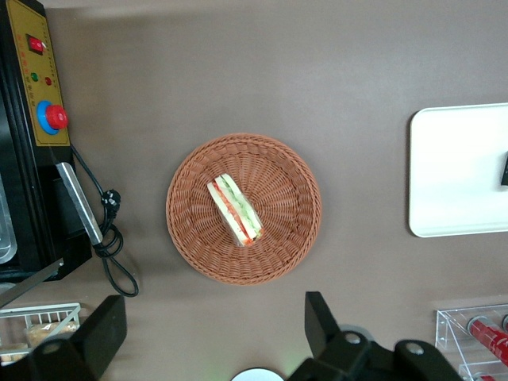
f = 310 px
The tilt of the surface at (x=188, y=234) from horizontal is 51°.
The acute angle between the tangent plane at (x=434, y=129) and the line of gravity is 90°.
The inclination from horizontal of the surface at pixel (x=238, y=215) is 41°.
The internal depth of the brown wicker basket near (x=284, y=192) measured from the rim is 0.044 metres.
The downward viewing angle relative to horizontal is 81°.
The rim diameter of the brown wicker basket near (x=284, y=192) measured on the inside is 0.277 metres.
